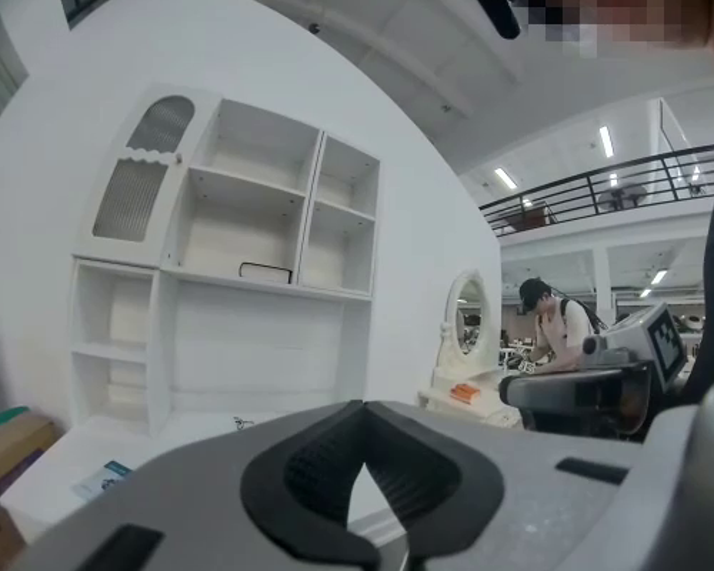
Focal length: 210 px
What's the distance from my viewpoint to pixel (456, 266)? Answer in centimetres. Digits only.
164

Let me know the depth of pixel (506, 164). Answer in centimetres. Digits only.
404

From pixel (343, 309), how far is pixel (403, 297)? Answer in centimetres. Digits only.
42

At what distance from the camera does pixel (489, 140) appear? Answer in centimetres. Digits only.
371

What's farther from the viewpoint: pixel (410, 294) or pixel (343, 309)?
pixel (410, 294)

